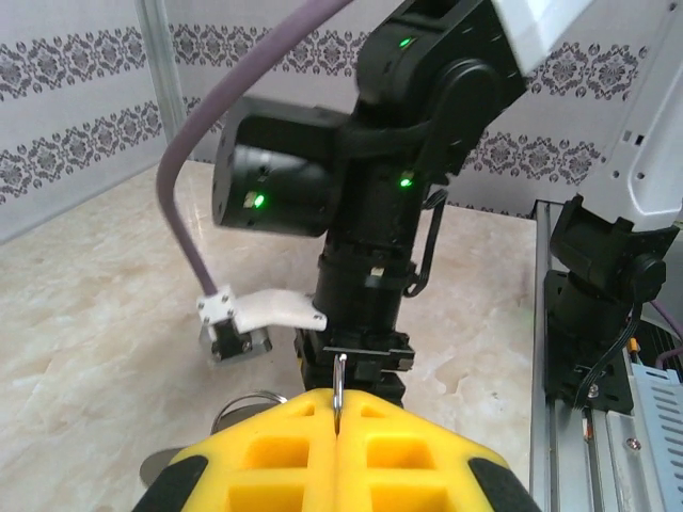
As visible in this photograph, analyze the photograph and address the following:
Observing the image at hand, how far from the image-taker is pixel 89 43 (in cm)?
69.6

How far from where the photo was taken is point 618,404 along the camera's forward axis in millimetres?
362

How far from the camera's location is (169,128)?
0.89 metres

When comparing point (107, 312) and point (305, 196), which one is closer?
point (305, 196)

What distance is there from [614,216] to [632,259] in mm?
41

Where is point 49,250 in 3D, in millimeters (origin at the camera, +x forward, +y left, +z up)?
(579, 397, 13)

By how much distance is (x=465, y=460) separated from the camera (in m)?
0.06

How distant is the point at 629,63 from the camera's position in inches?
21.87

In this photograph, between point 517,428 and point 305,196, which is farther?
point 517,428

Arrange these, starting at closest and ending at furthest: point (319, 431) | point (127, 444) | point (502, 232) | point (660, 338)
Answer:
1. point (319, 431)
2. point (127, 444)
3. point (660, 338)
4. point (502, 232)

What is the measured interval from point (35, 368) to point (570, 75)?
749mm

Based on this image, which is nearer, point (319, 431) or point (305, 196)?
point (319, 431)

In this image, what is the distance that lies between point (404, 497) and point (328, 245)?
20.0cm

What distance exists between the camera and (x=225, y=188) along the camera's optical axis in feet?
0.68

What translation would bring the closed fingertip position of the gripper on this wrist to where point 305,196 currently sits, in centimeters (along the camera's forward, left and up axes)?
(12.3, 1.6, 6.7)

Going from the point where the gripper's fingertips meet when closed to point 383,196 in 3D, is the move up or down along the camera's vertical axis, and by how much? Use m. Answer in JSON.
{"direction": "up", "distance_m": 0.068}

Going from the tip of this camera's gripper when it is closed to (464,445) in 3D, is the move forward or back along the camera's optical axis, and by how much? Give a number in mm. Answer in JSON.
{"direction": "back", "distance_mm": 25}

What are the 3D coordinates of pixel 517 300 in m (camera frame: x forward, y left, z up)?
(0.490, -0.214, -0.048)

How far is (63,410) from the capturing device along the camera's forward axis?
1.208 ft

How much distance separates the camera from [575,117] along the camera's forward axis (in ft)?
2.01

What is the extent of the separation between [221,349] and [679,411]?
1.301 feet

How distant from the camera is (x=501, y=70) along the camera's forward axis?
0.20 meters

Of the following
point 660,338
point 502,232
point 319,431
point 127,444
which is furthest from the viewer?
point 502,232

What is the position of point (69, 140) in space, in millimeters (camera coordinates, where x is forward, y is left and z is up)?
(699, 445, 201)

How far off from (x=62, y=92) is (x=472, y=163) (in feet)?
2.24

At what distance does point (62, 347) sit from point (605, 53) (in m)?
0.76

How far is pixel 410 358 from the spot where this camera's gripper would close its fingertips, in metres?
0.16
